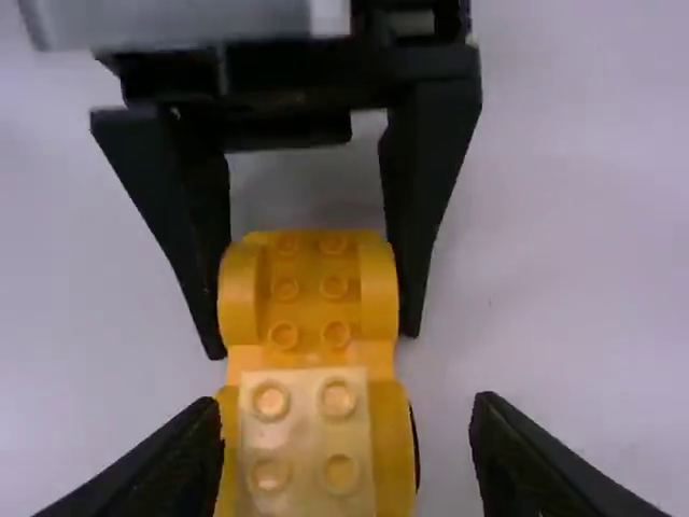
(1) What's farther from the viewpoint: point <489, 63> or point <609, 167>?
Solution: Point <489, 63>
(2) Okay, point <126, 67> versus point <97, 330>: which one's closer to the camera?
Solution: Point <126, 67>
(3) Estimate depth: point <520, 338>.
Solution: 6.0 inches
